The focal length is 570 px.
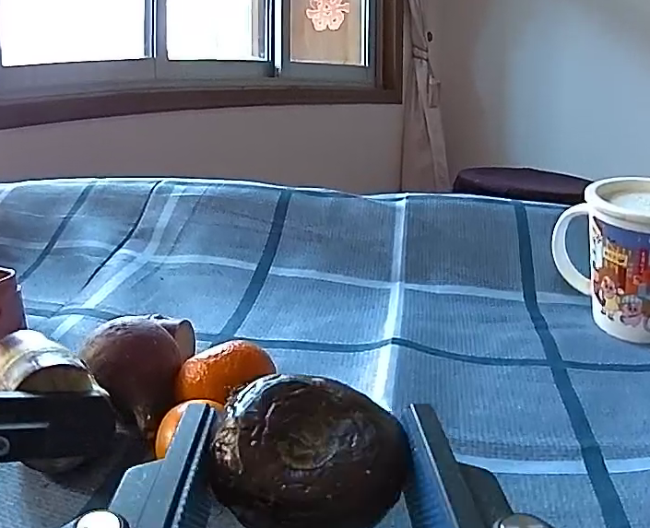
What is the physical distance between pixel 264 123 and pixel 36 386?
5.860ft

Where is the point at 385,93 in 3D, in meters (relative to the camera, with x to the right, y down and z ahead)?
(0.262, -0.726, 2.331)

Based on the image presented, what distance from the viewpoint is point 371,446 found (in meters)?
0.10

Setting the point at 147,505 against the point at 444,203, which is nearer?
the point at 147,505

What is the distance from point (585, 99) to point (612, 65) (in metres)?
0.20

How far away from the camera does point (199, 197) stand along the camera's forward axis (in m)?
0.50

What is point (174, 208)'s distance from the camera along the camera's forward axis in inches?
19.55

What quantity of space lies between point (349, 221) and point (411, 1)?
6.961 feet

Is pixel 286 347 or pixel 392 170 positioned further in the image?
pixel 392 170

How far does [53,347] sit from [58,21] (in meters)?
1.49

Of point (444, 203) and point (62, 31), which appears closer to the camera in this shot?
point (444, 203)

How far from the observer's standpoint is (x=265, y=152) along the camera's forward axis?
6.162ft

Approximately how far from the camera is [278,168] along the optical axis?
194.6 cm

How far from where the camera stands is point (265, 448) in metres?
0.10

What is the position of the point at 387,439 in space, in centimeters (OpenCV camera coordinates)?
(1.2, 3.3, 10.2)

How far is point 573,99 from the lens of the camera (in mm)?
2232

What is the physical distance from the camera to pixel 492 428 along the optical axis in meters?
0.26
